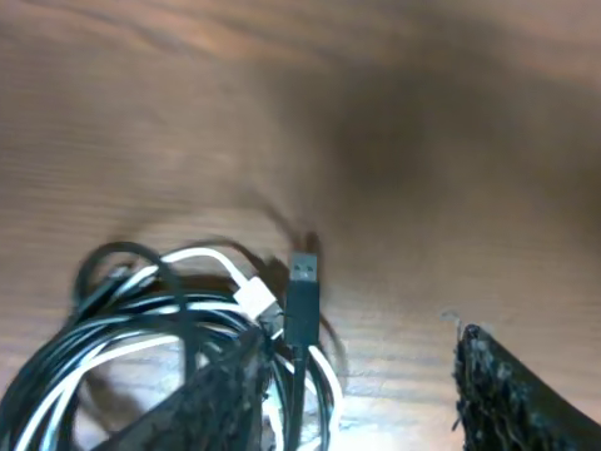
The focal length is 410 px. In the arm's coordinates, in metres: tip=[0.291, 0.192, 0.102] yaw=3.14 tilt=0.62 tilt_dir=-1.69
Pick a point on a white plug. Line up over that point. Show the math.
White plug: at (256, 302)
Going straight down, the gripper lands at: (338, 333)
Gap right in the picture ≈ -0.038 m
Gap up in the picture ≈ 0.015 m
Picture right, in the arm's axes = (cos(yaw), sin(yaw)) = (cos(3.14), sin(3.14)) = (-1.000, 0.002)
Picture up, in the arm's axes = (-sin(yaw), cos(yaw)) = (-0.002, -1.000)
Move = gap right × picture right + gap up × picture up = -0.038 × (-1.000, 0.002) + 0.015 × (-0.002, -1.000) = (0.038, -0.015) m
Target = tip + move = (0.291, 0.192) + (0.038, -0.015) = (0.329, 0.177) m
Distance to move = √(0.038² + (-0.015)²) = 0.041 m
Lined up to begin with (within 0.02 m)? 0.041 ≥ 0.02, so no
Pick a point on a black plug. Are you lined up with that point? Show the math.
Black plug: at (302, 287)
Going straight down, the gripper lands at: (338, 333)
Gap right in the picture ≈ -0.017 m
Gap up in the picture ≈ 0.022 m
Picture right, in the arm's axes = (cos(yaw), sin(yaw)) = (cos(3.14), sin(3.14)) = (-1.000, 0.002)
Picture up, in the arm's axes = (-sin(yaw), cos(yaw)) = (-0.002, -1.000)
Move = gap right × picture right + gap up × picture up = -0.017 × (-1.000, 0.002) + 0.022 × (-0.002, -1.000) = (0.017, -0.022) m
Target = tip + move = (0.291, 0.192) + (0.017, -0.022) = (0.308, 0.170) m
Distance to move = √(0.017² + (-0.022)²) = 0.028 m
Lined up (within 0.02 m)? 0.028 ≥ 0.02, so no
